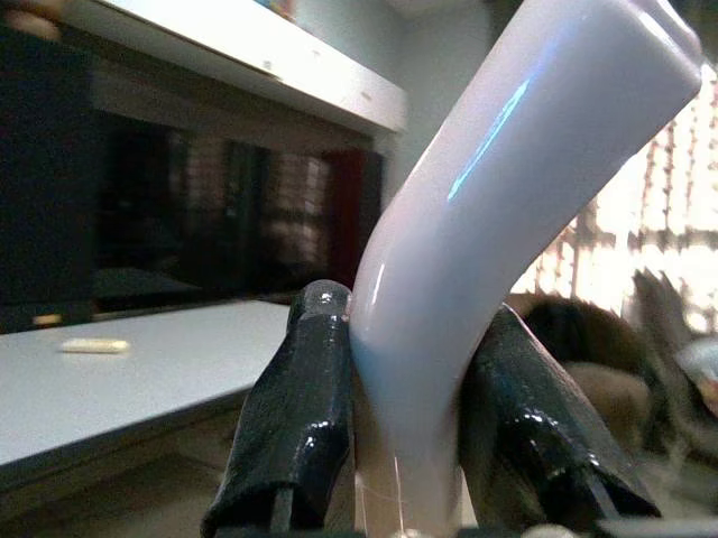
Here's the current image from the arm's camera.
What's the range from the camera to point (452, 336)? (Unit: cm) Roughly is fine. Around 7 cm.
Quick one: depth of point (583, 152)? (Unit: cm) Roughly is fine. Around 6 cm.
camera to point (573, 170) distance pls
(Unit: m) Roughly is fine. Around 0.06 m.
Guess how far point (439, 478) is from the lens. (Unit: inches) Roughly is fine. Around 3 in.
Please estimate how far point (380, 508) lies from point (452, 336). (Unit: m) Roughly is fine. Around 0.04 m.
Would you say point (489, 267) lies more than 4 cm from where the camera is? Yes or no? Yes.
